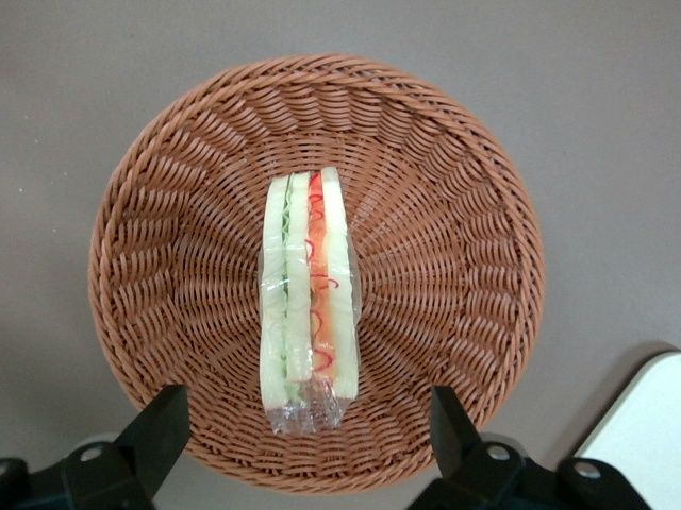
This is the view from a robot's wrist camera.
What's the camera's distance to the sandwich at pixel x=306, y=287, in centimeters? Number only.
22.0
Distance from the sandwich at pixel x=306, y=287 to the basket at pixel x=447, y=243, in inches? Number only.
5.0
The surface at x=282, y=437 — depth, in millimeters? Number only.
312
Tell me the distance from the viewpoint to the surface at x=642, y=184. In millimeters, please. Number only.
309
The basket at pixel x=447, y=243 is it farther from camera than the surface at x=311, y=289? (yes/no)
yes
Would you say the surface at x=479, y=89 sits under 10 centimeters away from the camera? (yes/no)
no
